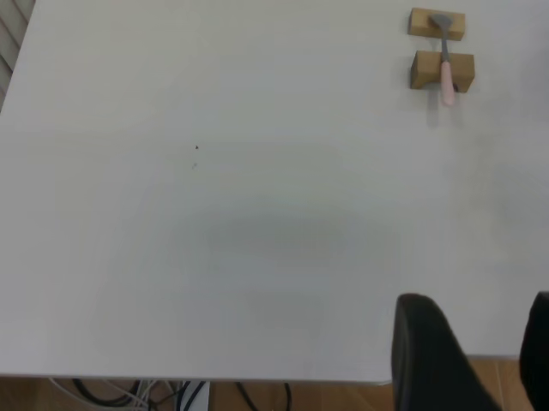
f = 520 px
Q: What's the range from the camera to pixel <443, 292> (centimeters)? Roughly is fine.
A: That's 48 centimeters.
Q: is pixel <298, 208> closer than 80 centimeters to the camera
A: yep
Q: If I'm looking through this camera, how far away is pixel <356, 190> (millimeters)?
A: 527 millimeters or so.
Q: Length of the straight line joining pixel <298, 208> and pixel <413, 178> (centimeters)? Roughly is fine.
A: ~12 centimeters
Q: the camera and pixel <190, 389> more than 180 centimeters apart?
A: nope
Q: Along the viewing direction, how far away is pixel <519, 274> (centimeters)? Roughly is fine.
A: Around 49 centimeters.
